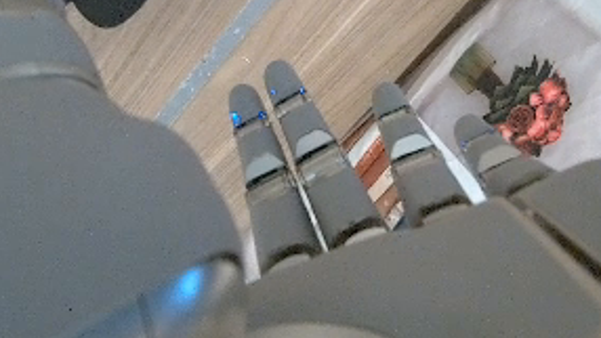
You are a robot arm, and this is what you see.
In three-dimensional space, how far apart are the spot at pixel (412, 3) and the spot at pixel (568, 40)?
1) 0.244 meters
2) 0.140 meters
2

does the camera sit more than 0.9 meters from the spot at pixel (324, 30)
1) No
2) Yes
1

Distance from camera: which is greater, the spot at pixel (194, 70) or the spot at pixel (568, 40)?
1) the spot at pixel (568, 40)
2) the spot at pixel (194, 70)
1

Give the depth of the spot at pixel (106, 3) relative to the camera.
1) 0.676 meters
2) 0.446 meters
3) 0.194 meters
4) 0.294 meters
3

